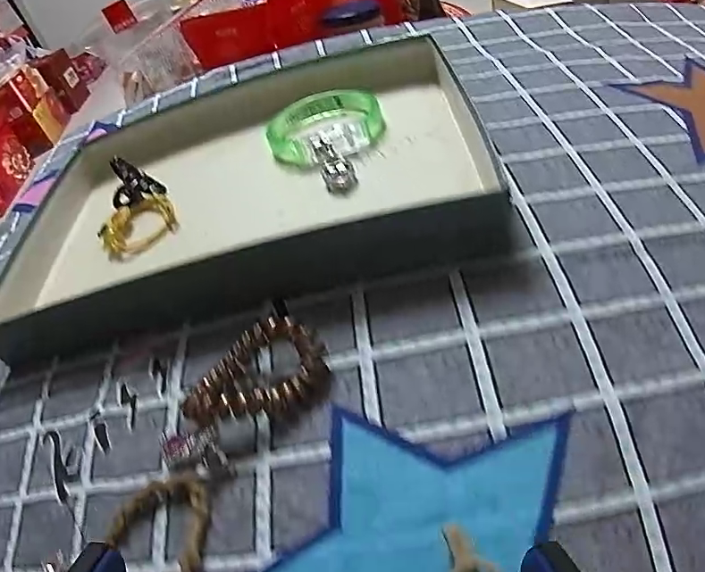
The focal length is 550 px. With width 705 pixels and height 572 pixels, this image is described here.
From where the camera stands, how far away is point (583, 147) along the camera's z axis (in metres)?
0.286

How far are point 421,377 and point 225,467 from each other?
82 mm

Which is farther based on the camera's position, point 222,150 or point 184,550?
point 222,150

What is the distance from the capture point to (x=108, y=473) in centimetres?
20.8

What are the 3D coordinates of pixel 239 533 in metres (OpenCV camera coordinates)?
(-0.039, 0.086, 0.175)

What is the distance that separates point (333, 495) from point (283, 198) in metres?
0.181

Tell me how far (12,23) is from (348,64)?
12.553 feet

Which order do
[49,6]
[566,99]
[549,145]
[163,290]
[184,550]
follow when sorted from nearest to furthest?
1. [184,550]
2. [163,290]
3. [549,145]
4. [566,99]
5. [49,6]

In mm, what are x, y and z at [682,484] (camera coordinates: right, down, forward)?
(110, 58, 148)

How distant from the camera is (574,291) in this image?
21.5 centimetres

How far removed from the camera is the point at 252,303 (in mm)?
255

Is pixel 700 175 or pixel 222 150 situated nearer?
pixel 700 175

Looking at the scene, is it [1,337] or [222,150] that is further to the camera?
[222,150]

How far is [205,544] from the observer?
0.175m

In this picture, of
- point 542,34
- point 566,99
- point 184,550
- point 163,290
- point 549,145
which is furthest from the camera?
point 542,34

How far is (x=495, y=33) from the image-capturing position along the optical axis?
43.6 cm

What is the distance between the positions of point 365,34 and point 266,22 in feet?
1.058

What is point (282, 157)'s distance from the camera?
33.4 cm

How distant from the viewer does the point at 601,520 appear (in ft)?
0.486

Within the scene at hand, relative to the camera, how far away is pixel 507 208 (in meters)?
0.222

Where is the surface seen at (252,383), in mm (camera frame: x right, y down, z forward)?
(-41, 40, 223)

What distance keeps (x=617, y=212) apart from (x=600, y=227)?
0.052 feet

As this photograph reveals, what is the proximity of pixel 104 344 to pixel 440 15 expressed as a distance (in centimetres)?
94.9
